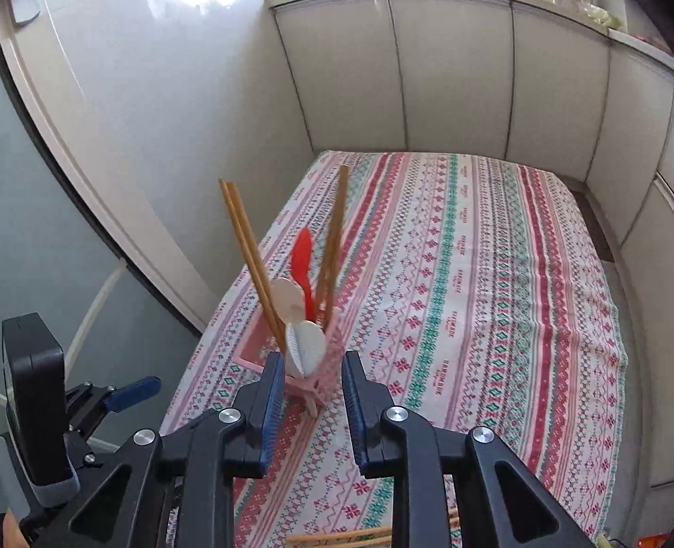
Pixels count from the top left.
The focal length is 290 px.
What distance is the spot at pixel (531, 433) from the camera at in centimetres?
Approx. 23 centimetres
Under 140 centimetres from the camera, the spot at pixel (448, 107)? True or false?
True
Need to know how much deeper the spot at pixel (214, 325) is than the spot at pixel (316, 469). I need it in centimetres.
Approx. 13 centimetres
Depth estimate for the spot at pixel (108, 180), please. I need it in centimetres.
Approx. 27 centimetres
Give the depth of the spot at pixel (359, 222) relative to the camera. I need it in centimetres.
Approx. 47 centimetres
